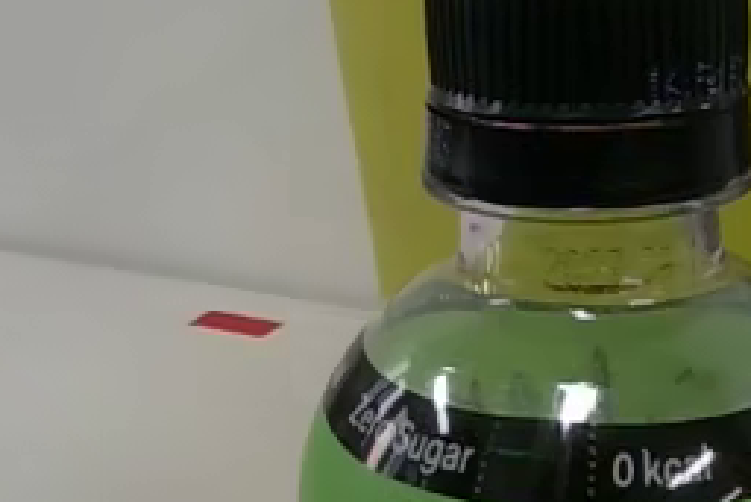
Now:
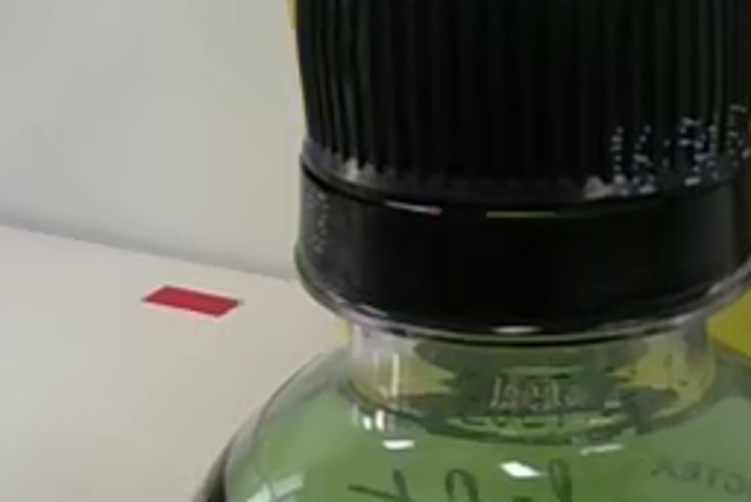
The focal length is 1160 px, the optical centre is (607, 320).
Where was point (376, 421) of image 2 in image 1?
[483, 287]
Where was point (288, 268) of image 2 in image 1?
[323, 292]
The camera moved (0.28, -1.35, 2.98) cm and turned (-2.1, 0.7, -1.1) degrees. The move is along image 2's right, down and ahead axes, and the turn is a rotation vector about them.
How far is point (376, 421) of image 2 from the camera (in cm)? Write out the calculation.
Same point in image 1: (483, 287)
Lens distortion: small
With the camera's turn undone = (483, 287) rotated by (2.1, -0.7, 1.1) degrees = (469, 242)
Disparity in y = 242 − 421 = -179 px
Pixels from centre = 242 − 320 = -78 px
Depth = (focal length × move down − pixels from centre × move ahead) / disparity = (1160 × (-1.35) − (-78) × 2.98) / (-179) = (-1566 − (-232.44)) / (-179) = -1333.56 / (-179) = 7.5 cm
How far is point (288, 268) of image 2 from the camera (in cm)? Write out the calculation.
Same point in image 1: (323, 292)
Lens distortion: small
With the camera's turn undone = (323, 292) rotated by (2.1, -0.7, 1.1) degrees = (308, 244)
Disparity in y = 244 − 268 = -24 px
Pixels from centre = 244 − 320 = -76 px
Depth = (focal length × move down − pixels from centre × move ahead) / disparity = (1160 × (-1.35) − (-76) × 2.98) / (-24) = (-1566 − (-226.48)) / (-24) = -1339.52 / (-24) = 55.8 cm
